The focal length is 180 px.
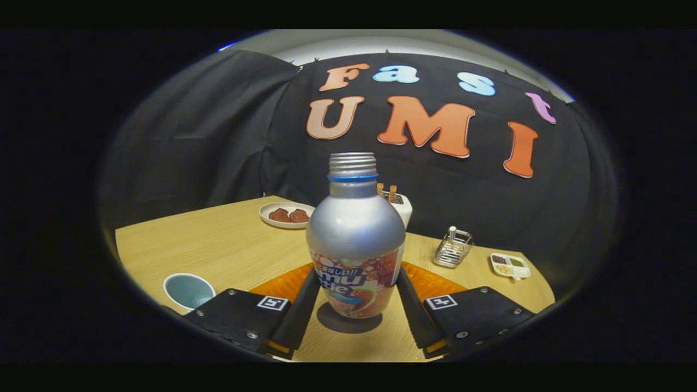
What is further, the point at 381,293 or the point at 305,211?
the point at 305,211

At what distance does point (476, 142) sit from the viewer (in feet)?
1.689

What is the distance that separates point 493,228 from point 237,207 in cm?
95.8

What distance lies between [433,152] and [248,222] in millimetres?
668

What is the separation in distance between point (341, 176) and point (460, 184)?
0.632 metres

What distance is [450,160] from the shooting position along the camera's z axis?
1.884 feet

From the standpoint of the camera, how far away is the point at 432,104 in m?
0.539

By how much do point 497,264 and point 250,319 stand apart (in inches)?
23.35

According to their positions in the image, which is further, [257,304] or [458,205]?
[458,205]

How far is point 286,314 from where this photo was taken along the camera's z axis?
0.068 metres

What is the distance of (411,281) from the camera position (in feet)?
0.359

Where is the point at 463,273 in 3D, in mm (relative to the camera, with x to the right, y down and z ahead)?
(282, 209, 364)

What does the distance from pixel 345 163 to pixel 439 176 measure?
608 mm

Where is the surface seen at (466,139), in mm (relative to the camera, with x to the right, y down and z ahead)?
(417, -271, 527)

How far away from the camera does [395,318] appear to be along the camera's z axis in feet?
0.703

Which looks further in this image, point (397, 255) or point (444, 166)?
point (444, 166)

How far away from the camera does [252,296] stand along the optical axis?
0.074m

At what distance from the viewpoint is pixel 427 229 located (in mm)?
659

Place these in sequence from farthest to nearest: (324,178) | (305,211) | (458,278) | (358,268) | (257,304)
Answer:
1. (324,178)
2. (305,211)
3. (458,278)
4. (358,268)
5. (257,304)

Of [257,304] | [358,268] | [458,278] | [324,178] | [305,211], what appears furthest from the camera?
[324,178]

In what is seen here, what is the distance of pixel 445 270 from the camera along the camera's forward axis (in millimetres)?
382

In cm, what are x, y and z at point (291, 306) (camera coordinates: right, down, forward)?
(-3.4, 6.4, 7.6)

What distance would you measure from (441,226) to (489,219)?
0.208 metres
